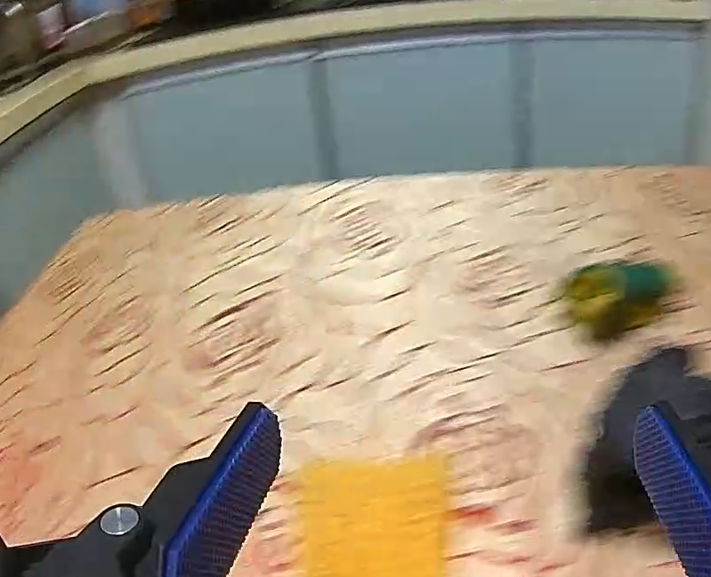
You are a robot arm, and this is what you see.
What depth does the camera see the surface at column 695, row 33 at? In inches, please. 32.6 inches
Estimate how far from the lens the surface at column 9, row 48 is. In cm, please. 91.9 centimetres
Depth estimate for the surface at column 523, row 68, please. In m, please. 0.893 metres
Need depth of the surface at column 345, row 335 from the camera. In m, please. 0.320 metres
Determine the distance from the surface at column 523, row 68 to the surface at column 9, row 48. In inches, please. 41.7 inches
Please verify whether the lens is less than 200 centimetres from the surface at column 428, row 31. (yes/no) Yes
